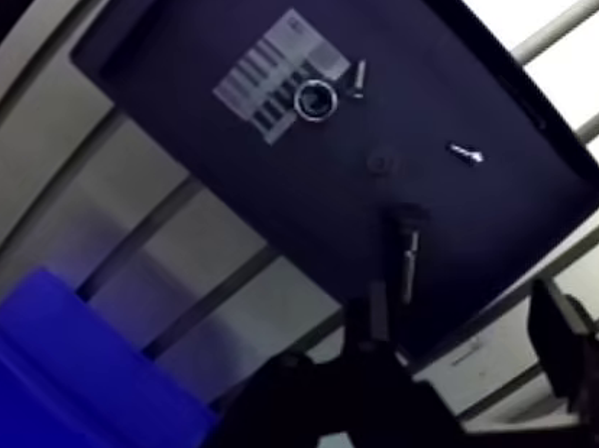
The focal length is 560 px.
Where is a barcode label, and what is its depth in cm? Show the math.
Position in the image: (292, 57)
Endpoints: (240, 118), (322, 36)
Span in pixels = √((322 - 240)² + (118 - 36)²) = 116 px
Physical span ≈ 5.0 cm
Depth = focal length · physical span / span in pixels = 560 · 5.0 / 116 = 24.1 cm
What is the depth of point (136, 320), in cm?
28.1
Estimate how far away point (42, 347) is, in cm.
22.8
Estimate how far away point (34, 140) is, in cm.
23.8
